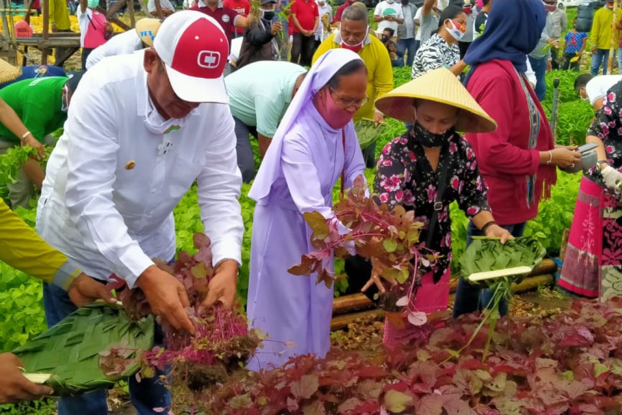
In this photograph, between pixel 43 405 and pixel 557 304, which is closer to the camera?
pixel 43 405

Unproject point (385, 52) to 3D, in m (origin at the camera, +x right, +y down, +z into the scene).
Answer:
(0.61, -1.28, 5.84)

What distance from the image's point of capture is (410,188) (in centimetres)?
298

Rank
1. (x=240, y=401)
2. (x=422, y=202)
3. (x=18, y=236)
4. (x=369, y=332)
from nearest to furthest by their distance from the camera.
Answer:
(x=240, y=401)
(x=18, y=236)
(x=422, y=202)
(x=369, y=332)

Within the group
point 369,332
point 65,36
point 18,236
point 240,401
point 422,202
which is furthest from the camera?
point 65,36

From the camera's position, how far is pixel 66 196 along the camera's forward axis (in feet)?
7.33

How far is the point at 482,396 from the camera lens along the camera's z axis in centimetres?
203

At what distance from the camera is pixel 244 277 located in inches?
167

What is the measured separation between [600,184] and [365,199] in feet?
6.36

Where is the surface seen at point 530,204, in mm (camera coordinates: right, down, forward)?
(1151, -18, 3713)

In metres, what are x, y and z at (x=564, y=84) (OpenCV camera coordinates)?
(3.79, -1.83, 10.59)

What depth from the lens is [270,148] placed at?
10.0ft

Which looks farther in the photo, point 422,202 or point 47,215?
point 422,202

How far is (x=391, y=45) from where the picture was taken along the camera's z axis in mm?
12477

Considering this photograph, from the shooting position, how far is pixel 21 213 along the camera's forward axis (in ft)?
15.1

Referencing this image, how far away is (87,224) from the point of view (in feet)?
7.23

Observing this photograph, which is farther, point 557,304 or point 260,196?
point 557,304

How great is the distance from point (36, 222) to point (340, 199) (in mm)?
1118

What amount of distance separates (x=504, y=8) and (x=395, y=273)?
180cm

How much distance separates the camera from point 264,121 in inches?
193

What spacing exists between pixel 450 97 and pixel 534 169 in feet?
2.89

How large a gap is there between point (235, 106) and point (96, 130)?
295 cm

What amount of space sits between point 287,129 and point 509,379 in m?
1.41
